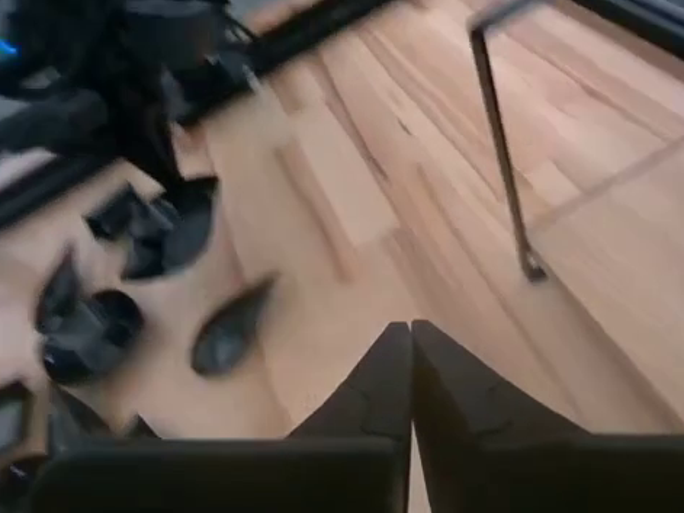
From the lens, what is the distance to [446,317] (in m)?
0.308

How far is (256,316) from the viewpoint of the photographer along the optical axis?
0.368 m

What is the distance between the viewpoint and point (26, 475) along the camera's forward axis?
34.3 cm

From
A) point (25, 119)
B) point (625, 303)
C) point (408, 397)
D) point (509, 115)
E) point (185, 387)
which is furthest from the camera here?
point (509, 115)

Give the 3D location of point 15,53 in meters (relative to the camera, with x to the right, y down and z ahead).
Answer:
(-0.207, -0.129, 0.311)

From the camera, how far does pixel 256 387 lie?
0.335m

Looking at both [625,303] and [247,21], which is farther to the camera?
[247,21]

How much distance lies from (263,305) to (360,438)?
324 mm

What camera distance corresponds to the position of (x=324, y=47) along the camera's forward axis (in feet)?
1.852

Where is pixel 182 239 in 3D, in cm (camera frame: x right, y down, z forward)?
(-12.3, -1.3, 37.5)

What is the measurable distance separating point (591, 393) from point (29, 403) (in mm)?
434

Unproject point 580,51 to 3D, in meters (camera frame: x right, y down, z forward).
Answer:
(0.208, -0.178, 0.399)

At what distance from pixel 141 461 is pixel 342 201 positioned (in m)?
0.377

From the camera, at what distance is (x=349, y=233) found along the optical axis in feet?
1.258

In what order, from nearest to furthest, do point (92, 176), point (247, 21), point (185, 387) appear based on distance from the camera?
point (185, 387) < point (92, 176) < point (247, 21)

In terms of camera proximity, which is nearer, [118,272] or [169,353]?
[169,353]

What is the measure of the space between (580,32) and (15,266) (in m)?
0.633

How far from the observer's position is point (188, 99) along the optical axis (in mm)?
569

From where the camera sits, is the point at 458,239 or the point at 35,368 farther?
the point at 35,368

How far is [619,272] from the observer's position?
235 mm

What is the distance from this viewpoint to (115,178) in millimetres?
573

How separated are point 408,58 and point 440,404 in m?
0.474

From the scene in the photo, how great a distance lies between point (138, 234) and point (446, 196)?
0.244 m
